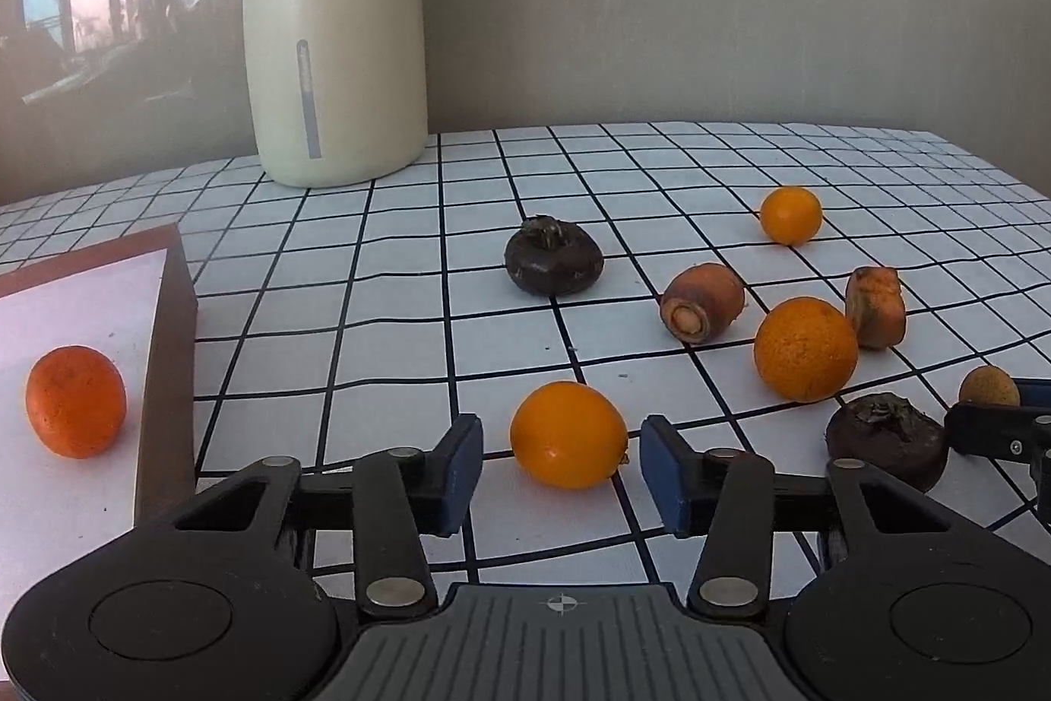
What distance separates the small orange fruit located at (x=569, y=436) from the camera? [cm] -> about 15.3 cm
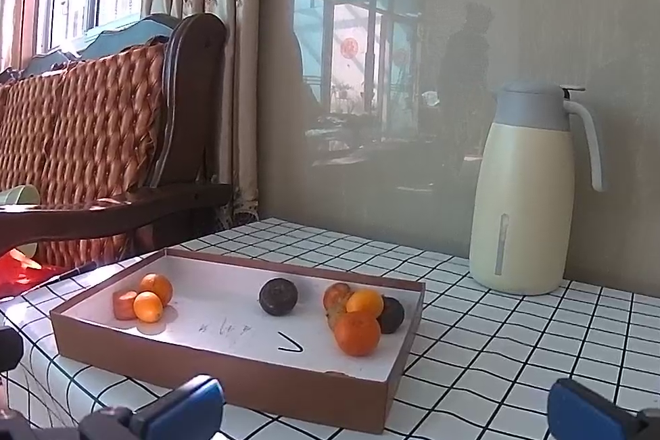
What distance separates the small orange fruit located at (x=356, y=330) from the camera? [cm] -> about 46.1 cm
